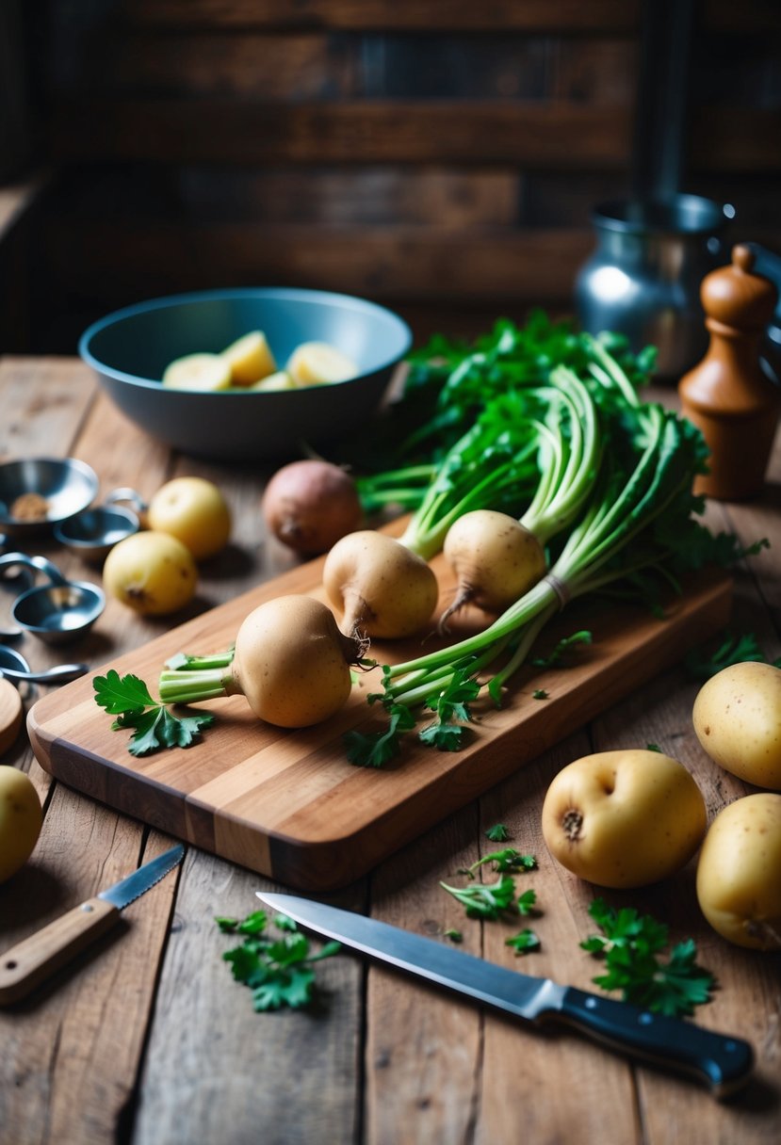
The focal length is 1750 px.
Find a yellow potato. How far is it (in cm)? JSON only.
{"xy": [623, 817], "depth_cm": 89.3}
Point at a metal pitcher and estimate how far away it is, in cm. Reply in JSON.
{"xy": [653, 275], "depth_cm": 145.2}
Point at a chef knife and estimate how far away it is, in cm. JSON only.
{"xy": [535, 997], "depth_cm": 84.1}
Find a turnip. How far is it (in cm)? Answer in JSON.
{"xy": [552, 507], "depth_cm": 113.3}
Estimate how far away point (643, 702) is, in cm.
107.0
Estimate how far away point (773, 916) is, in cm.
86.4
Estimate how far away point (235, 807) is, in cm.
92.9
